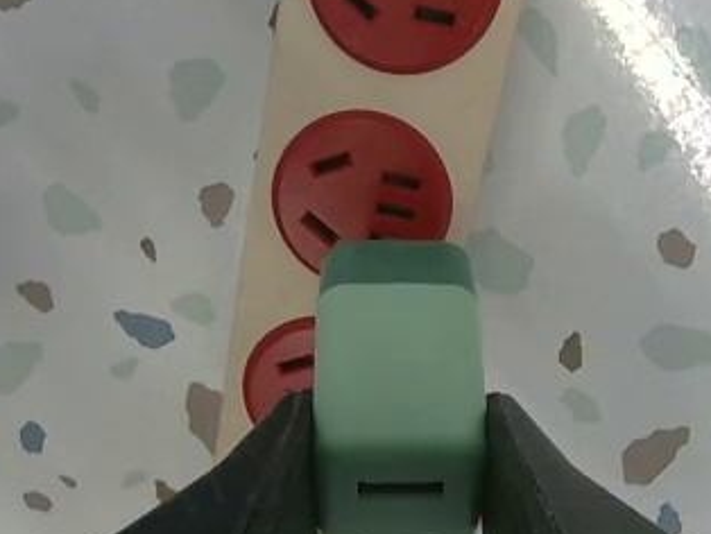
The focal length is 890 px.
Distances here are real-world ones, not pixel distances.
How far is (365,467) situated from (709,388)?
0.397 ft

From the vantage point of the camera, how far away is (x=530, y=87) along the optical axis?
19.8 cm

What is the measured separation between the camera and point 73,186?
8.75 inches

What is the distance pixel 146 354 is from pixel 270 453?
5.09 inches

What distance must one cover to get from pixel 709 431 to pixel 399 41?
0.412 feet

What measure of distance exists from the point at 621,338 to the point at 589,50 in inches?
2.71

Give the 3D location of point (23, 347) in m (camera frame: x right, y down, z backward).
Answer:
(-0.087, 0.021, -0.239)

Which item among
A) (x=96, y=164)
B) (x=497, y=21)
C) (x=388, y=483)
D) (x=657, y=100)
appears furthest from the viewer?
(x=96, y=164)

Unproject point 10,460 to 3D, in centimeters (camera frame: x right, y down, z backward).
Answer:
(-9.6, 5.4, -25.1)

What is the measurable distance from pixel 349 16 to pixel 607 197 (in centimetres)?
7.5

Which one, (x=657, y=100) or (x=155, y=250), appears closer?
(x=657, y=100)

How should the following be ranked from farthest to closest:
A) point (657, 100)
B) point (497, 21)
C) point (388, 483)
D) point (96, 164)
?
point (96, 164) → point (657, 100) → point (497, 21) → point (388, 483)

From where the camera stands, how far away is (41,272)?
23.1cm

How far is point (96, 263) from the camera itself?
0.23 m

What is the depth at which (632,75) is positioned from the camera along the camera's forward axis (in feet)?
0.64

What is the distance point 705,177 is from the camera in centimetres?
19.9

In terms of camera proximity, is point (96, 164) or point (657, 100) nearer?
point (657, 100)

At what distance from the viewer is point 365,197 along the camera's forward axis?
180mm

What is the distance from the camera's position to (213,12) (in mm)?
204

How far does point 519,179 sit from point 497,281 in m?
0.03

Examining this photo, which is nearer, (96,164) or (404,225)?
(404,225)

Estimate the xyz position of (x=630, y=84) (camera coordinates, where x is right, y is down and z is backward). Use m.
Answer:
(0.061, -0.040, -0.195)

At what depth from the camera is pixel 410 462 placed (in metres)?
0.13
